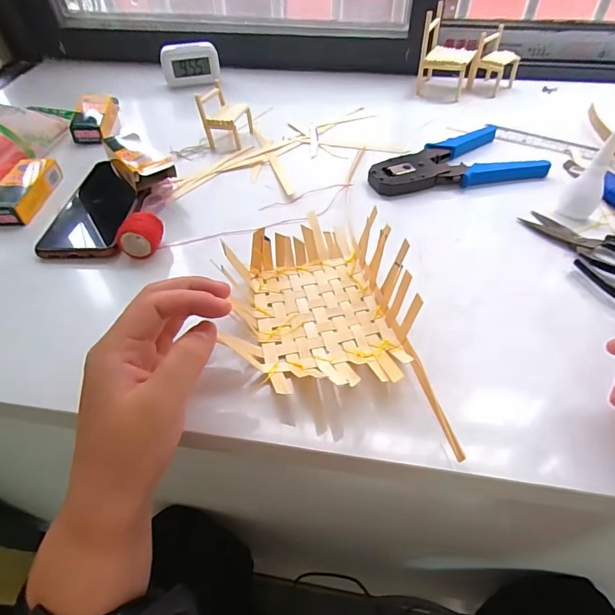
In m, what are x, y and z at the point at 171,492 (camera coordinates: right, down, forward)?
(-0.213, 0.290, 0.642)

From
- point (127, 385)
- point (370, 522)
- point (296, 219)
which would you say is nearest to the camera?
point (127, 385)

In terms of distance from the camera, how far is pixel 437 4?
1.855ft

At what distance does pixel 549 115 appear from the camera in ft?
1.772

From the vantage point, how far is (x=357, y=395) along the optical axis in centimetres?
29.4

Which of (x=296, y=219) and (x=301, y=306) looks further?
(x=296, y=219)

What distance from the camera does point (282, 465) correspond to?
744 millimetres

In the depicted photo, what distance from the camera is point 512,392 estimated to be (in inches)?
11.10

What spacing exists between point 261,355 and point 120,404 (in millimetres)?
109

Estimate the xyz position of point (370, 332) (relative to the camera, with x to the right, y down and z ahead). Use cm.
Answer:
(4.9, 1.9, 31.5)

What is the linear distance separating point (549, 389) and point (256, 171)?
0.368 metres

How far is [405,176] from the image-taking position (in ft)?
1.420

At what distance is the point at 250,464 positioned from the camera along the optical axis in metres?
0.724

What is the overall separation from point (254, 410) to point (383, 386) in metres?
0.093

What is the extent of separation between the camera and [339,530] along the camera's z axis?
73.4 centimetres

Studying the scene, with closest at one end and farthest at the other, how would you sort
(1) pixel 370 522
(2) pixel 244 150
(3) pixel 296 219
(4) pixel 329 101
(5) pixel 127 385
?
(5) pixel 127 385
(3) pixel 296 219
(2) pixel 244 150
(4) pixel 329 101
(1) pixel 370 522

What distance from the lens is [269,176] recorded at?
470 millimetres

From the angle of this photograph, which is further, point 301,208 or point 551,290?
point 301,208

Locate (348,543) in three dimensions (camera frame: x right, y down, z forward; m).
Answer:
(0.073, 0.419, 0.728)

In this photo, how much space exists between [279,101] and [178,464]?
0.582 m

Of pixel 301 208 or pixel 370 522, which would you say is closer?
pixel 301 208

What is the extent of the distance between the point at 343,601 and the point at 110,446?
650 millimetres

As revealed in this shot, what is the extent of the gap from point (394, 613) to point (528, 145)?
731mm
